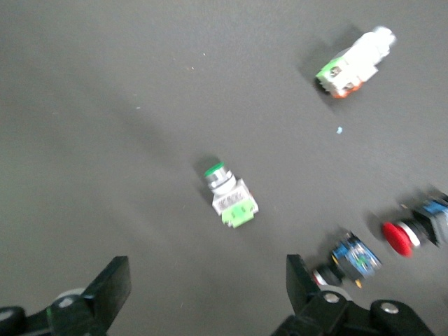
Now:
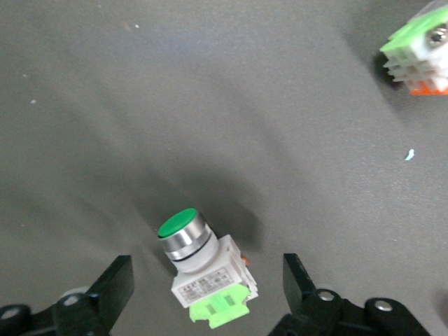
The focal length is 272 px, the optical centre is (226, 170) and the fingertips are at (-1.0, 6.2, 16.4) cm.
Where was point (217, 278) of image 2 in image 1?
[236, 195]
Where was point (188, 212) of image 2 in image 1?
[219, 164]
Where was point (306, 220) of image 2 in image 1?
[284, 169]
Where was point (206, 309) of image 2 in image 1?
[231, 215]
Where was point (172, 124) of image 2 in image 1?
[210, 117]
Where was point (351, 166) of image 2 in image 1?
[308, 137]
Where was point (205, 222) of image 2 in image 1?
[228, 170]
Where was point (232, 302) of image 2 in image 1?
[244, 210]
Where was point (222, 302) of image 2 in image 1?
[239, 210]
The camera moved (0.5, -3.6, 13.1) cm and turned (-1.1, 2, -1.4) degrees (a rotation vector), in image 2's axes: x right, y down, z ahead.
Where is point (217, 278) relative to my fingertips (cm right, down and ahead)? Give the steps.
Same point in image 1: (236, 195)
Lens distortion: small
Corrected for the turn = (236, 195) rotated by (1.1, -2, 1.4) degrees = (226, 190)
Parallax in y = 190 - 278 = -88 px
Pixels from centre = 190 - 170 = 20 px
Depth = (focal length * move down - pixels from centre * move ahead) / parallax = (272 * (-3.6) - 20 * 13.1) / (-88) = (-979.2 - 262) / (-88) = -1241.2 / (-88) = 14.1 cm
Right of the camera = (x - centre x) * depth / focal length = (217 - 226) * 14.1 / 272 = -0.5 cm
Down from the camera = (y - centre y) * depth / focal length = (278 - 170) * 14.1 / 272 = 5.6 cm
Offset = (right, down, depth) - fingertips = (-0.5, 5.6, 14.1) - (-1.0, 6.2, 16.4) = (0.5, -0.6, -2.3) cm
Is that point where the fingertips would close? yes
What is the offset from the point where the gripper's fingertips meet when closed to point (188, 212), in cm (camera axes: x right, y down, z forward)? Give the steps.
Same point in image 1: (219, 164)
Lens distortion: small
Corrected for the turn = (219, 164) rotated by (1.1, -2, 1.4) degrees = (210, 158)
Parallax in y = 158 - 212 = -54 px
Pixels from centre = 158 - 170 = -12 px
Depth = (focal length * move down - pixels from centre * move ahead) / parallax = (272 * (-3.6) - (-12) * 13.1) / (-54) = (-979.2 - (-157.2)) / (-54) = -822 / (-54) = 15.2 cm
Right of the camera = (x - centre x) * depth / focal length = (188 - 226) * 15.2 / 272 = -2.1 cm
Down from the camera = (y - centre y) * depth / focal length = (212 - 170) * 15.2 / 272 = 2.3 cm
Offset = (right, down, depth) - fingertips = (-2.1, 2.3, 15.2) - (-1.0, 6.2, 16.4) = (-1.1, -3.9, -1.2) cm
Is that point where the fingertips would close? no
